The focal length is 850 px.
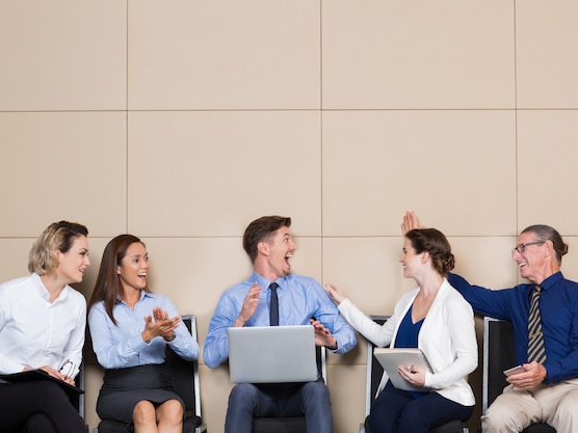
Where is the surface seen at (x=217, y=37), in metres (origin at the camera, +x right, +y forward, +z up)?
(-0.43, 5.14, 1.09)

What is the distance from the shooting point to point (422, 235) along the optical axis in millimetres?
4577

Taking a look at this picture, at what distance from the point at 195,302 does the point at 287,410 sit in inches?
37.8

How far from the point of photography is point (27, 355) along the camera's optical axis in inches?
172

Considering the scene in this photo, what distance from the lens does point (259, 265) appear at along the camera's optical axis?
4953 millimetres

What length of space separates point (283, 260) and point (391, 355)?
102 centimetres

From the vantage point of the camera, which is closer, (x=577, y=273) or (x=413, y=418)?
(x=413, y=418)

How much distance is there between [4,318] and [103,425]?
2.45 ft

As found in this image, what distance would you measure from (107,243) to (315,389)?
5.19ft

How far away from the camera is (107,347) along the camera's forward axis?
455 centimetres

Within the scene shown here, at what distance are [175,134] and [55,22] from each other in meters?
1.01

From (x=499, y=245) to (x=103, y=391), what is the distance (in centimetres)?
245

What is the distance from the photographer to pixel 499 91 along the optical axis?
5.11m

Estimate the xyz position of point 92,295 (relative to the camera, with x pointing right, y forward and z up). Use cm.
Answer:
(-112, 482, -45)

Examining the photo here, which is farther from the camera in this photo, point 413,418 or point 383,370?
point 383,370

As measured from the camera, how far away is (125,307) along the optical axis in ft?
15.5

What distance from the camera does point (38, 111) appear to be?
512 centimetres

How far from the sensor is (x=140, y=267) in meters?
4.74

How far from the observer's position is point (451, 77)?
5.12m

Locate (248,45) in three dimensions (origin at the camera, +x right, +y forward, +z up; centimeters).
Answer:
(-24, 514, 104)

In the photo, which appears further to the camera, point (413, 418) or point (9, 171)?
point (9, 171)
